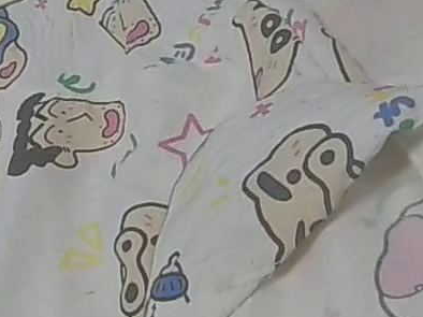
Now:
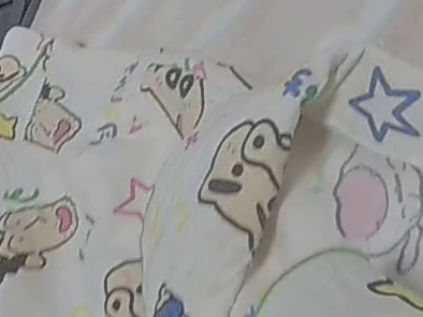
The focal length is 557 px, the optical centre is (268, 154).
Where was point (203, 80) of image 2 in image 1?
[300, 42]
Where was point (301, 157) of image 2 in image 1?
[367, 184]
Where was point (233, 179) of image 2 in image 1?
[285, 185]
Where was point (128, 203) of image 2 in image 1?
[176, 140]
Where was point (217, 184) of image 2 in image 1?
[267, 180]
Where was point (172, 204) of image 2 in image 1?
[216, 172]
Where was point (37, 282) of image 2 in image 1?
[61, 180]
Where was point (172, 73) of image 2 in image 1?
[270, 19]
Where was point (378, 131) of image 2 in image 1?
out of view
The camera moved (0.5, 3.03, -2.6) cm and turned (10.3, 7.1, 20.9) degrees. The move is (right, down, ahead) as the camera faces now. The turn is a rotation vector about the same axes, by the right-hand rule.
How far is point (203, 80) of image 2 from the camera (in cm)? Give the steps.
Match in image 1: (300, 42)
Lens distortion: small
Corrected for the turn = (300, 42) rotated by (-10.3, -7.1, -20.9) degrees = (209, 150)
Parallax in y = 150 - 80 = 70 px
Pixels from centre = 150 - 154 = -4 px
Depth = (focal length * move down - pixels from centre * move ahead) / parallax = (557 * 3.03 - (-4) * (-2.6)) / 70 = (1687.71 - 10.4) / 70 = 1677.31 / 70 = 24.0 cm
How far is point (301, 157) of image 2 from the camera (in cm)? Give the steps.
Match in image 1: (367, 184)
Lens distortion: small
Corrected for the turn = (367, 184) rotated by (-10.3, -7.1, -20.9) degrees = (322, 258)
Parallax in y = 258 - 157 = 101 px
Pixels from centre = 258 - 154 = 104 px
Depth = (focal length * move down - pixels from centre * move ahead) / parallax = (557 * 3.03 - 104 * (-2.6)) / 101 = (1687.71 - (-270.4)) / 101 = 1958.11 / 101 = 19.4 cm
